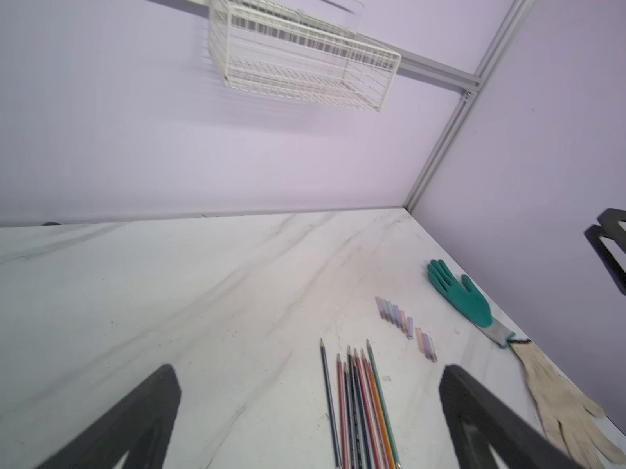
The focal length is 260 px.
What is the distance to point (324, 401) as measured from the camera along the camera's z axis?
1.299 feet

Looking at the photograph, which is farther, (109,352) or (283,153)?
(283,153)

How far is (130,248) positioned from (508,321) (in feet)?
2.765

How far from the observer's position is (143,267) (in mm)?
474

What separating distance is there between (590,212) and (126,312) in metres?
0.923

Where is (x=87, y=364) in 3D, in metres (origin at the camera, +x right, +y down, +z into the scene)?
(-0.298, 0.160, 0.350)

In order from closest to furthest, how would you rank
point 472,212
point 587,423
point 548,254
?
1. point 587,423
2. point 548,254
3. point 472,212

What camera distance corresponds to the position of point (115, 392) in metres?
0.338

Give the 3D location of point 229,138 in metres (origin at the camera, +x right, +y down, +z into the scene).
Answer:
(-0.175, -0.191, 0.555)

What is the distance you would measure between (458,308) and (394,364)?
24.8cm

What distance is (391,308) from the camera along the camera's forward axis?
1.843ft

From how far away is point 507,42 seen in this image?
26.08 inches

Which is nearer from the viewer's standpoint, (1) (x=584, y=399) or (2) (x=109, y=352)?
(2) (x=109, y=352)

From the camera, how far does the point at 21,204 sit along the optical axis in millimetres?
476

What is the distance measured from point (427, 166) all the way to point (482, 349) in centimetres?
54.8

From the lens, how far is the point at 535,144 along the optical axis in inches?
25.32

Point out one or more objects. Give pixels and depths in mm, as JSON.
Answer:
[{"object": "green glove", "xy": [463, 296], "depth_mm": 634}, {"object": "cream glove", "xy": [557, 401], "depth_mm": 502}]

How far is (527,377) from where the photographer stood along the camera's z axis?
52.6 centimetres
